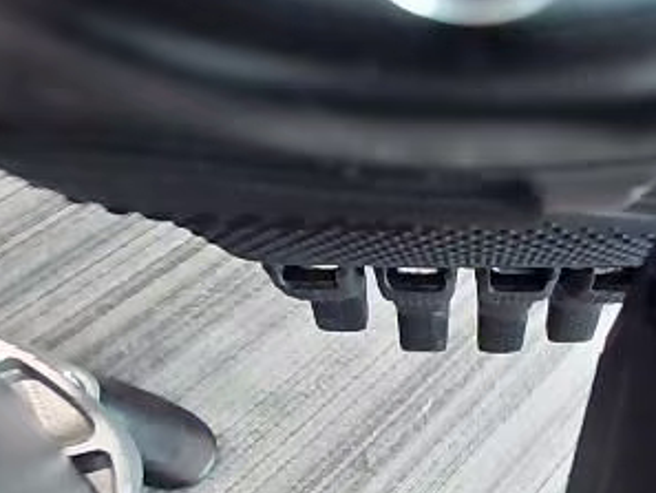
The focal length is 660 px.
The range from the camera to the surface at [40, 266] is 613 mm.
In this photo, of the surface at [219, 292] and the surface at [246, 253], the one closer to the camera is the surface at [246, 253].
When the surface at [588, 454] and the surface at [270, 412] are compared by distance to the camera, the closer is the surface at [588, 454].
The surface at [511, 445] appears at a camera distance of 621 mm.
The estimated depth of the surface at [531, 425] from the camera is 631 mm.
